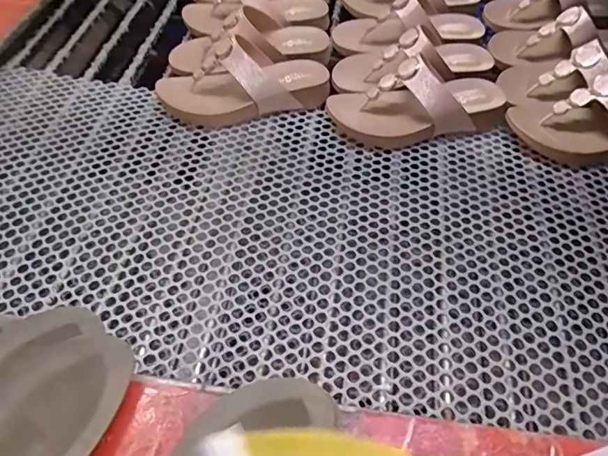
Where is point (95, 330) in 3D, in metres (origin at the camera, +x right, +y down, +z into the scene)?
(-0.173, 0.085, 0.391)

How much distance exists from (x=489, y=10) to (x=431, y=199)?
1.393 ft

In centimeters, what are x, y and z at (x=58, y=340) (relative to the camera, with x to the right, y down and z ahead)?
(-19.8, 9.1, 38.0)

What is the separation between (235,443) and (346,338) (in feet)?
0.628

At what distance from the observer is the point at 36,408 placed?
0.347 m

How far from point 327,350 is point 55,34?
80.9cm

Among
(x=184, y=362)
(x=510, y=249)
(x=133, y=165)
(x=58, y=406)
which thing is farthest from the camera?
(x=133, y=165)

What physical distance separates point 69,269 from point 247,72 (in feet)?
1.093

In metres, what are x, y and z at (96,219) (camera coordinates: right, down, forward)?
(-0.238, -0.009, 0.540)

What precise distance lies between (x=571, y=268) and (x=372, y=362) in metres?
0.248

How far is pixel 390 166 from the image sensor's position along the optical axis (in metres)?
0.599

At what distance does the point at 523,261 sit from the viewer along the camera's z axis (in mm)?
515

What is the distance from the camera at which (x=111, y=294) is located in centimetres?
48.7

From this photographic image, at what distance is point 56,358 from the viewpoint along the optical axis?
1.220 feet

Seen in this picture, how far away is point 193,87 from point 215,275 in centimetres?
29.3

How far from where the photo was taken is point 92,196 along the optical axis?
0.563m

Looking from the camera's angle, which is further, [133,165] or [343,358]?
[133,165]

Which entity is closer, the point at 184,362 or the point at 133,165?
the point at 184,362

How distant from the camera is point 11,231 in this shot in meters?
0.527

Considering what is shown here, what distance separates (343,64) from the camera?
2.219ft

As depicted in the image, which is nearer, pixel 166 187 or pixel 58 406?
pixel 58 406

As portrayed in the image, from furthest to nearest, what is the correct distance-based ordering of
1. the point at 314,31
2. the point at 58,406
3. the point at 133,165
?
1. the point at 314,31
2. the point at 133,165
3. the point at 58,406

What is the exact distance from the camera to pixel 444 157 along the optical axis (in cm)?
61.2
